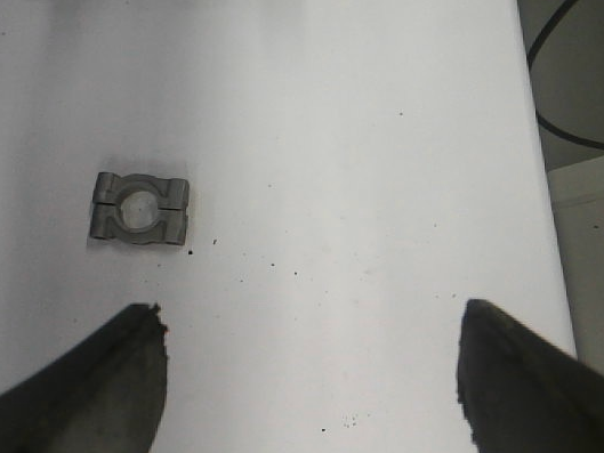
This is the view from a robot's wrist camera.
(1) Guess how far point <233, 297> is from the lens.
A) 31.8 centimeters
B) 15.4 centimeters
Solution: A
(2) Say the depth of point <209, 134>.
A) 69.8 centimeters
B) 143.2 centimeters
C) 34.1 centimeters
Solution: C
(3) Not the pixel distance, the real one: how far is point <35, 409> from point <569, 225>?
A) 72.1 centimeters
B) 38.5 centimeters
C) 135.0 centimeters
D) 20.6 centimeters
Solution: A
(4) Point <254, 120> vs point <569, 225>, which is nearer the lens?
A) point <569, 225>
B) point <254, 120>
Solution: B
(5) Compute the depth difference, point <256, 232> minus point <35, 409>.
A) 12.2 centimeters
B) 8.5 centimeters
C) 17.5 centimeters
D) 25.0 centimeters
Solution: D
(6) For this image, determine the depth of point <10, 403>.
A) 3.7 centimeters
B) 0.9 centimeters
C) 1.8 centimeters
D) 7.7 centimeters
Solution: D
(7) What's the length of the vector from point <209, 134> to point <10, 403>?
A) 39.4 centimeters
B) 19.3 centimeters
C) 13.5 centimeters
D) 27.6 centimeters
Solution: D
(8) Point <233, 297> and point <256, 232>: distance?
A) 1.2 centimeters
B) 2.2 centimeters
C) 4.0 centimeters
D) 7.2 centimeters
Solution: C
